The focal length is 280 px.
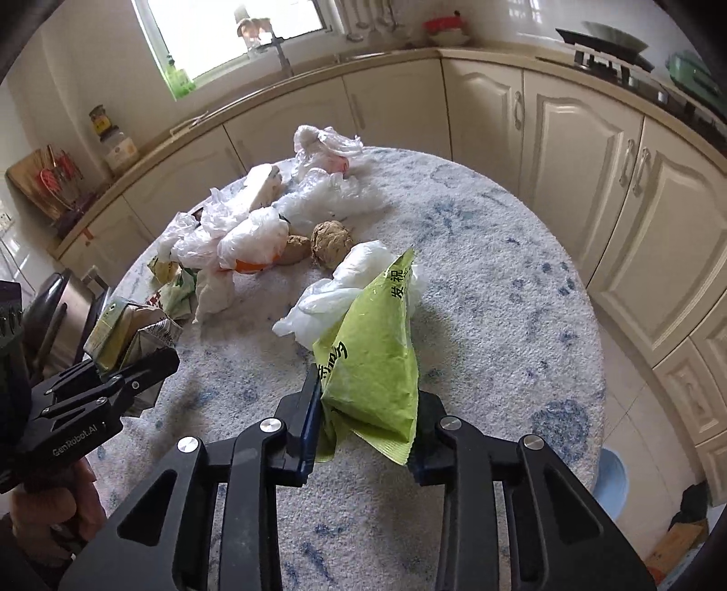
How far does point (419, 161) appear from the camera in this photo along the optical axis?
27.8 centimetres

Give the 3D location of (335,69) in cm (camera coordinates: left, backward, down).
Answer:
(7.0, -67.3, -73.3)

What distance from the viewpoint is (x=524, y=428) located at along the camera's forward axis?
10.9 cm

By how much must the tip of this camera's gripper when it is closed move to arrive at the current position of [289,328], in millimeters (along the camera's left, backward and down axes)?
(39, -22, -20)

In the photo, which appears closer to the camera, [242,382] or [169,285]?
[242,382]

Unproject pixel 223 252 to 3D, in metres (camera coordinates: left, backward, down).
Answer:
(0.093, -0.178, -0.032)

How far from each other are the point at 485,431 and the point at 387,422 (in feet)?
0.228

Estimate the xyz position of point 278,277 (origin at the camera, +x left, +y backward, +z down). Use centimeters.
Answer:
(6.2, -21.6, -1.6)

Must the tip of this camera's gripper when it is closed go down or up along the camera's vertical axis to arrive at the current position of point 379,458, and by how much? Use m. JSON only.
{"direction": "down", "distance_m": 0.042}

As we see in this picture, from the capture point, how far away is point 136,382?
0.431 ft

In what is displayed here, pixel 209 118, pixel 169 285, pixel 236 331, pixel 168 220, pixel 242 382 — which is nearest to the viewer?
pixel 242 382

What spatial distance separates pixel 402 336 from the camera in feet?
0.302

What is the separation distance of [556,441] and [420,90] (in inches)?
43.78

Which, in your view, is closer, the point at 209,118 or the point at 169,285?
the point at 169,285

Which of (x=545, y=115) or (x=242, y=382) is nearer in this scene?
(x=242, y=382)

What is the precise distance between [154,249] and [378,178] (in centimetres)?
33.5

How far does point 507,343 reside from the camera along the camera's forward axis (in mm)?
139

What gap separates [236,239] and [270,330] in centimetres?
6.7

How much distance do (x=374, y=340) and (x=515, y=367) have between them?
9.0 cm

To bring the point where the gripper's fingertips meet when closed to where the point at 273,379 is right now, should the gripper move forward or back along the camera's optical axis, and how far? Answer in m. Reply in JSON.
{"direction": "forward", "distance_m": 0.033}

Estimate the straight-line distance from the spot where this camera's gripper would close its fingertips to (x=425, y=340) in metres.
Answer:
0.047

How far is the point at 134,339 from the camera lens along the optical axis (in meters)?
0.139

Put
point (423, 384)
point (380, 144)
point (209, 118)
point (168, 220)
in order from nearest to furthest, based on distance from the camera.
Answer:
point (423, 384) < point (209, 118) < point (168, 220) < point (380, 144)

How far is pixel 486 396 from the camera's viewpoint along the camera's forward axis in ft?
0.411

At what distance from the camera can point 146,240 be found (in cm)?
79.0

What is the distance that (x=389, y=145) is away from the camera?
3.091 feet

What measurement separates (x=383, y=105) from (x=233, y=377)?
997 mm
